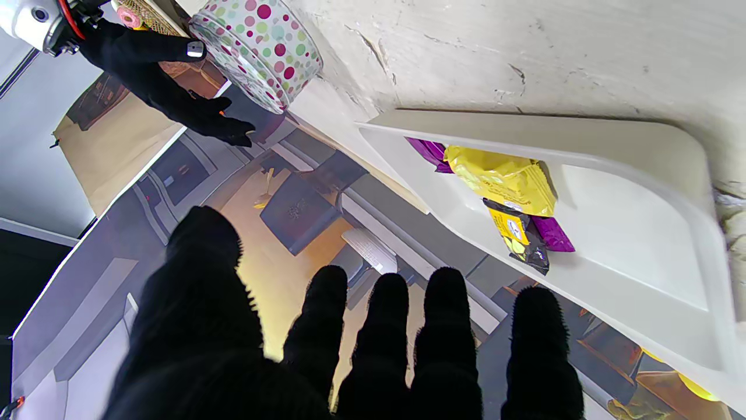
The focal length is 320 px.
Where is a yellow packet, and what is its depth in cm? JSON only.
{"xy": [506, 177], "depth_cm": 21.5}
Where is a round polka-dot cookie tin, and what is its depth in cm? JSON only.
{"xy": [263, 48], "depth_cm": 32.6}
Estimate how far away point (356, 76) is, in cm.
34.4
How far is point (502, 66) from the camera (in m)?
0.177
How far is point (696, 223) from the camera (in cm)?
10.9
